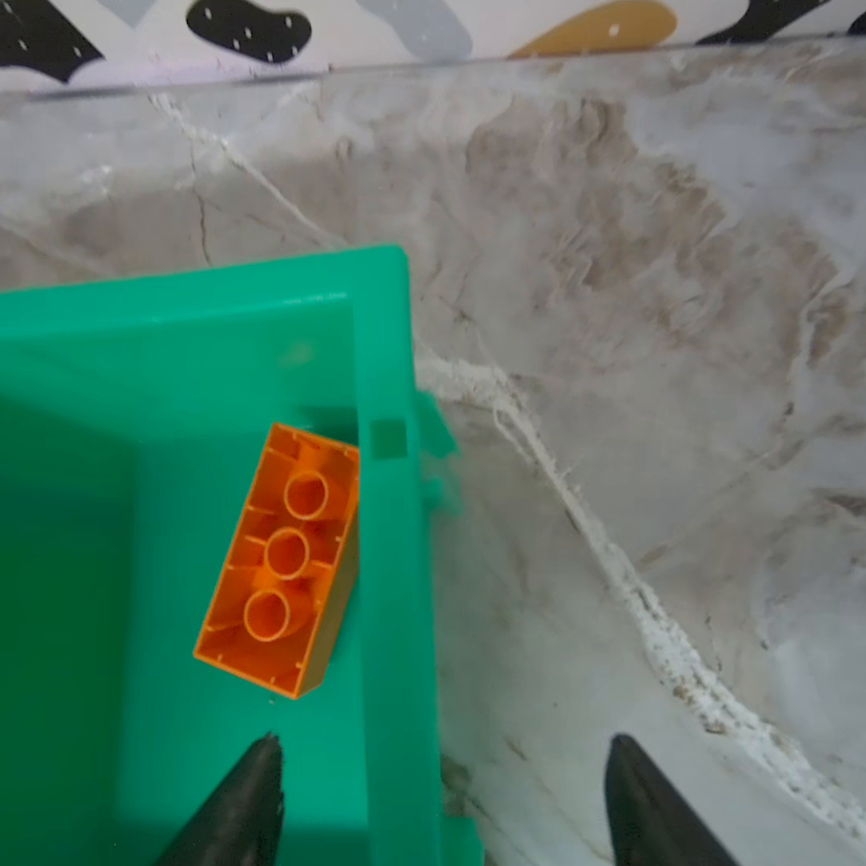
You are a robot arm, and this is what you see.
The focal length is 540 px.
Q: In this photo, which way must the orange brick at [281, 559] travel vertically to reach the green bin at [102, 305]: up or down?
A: up
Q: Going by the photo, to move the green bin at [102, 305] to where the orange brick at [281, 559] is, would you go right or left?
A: right
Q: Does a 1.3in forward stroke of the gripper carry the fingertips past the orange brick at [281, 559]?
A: nope
